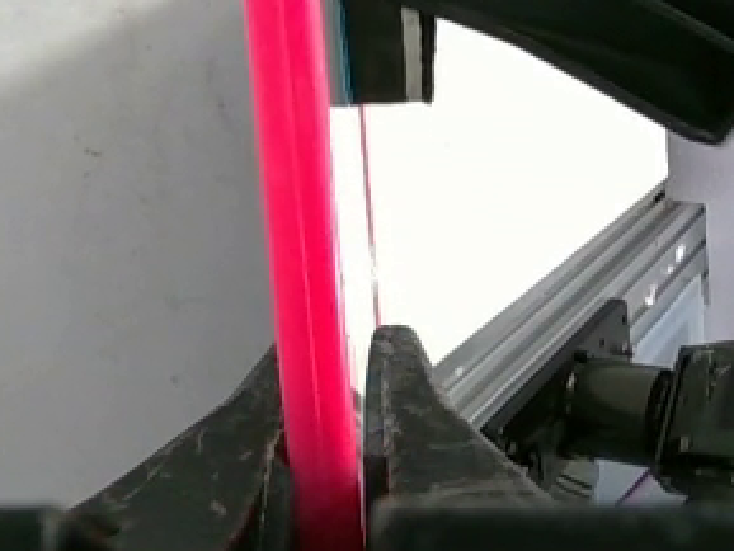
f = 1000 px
I'd like the distance from the camera to the spot at (123, 54). Tell me briefly.
Estimated at 12.8 inches.
Range to the spot at (656, 64)? Tell me briefly.
Around 8.2 inches.
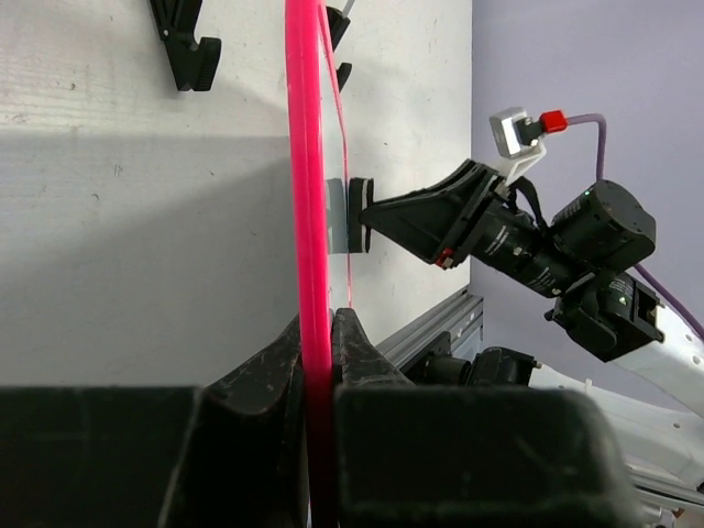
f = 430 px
I'd like the distance from the camera to the spot at (36, 450). Tell me briefly.
Estimated at 1.2 inches.
Range to the spot at (453, 251)? Tell me briefly.
Around 15.9 inches.
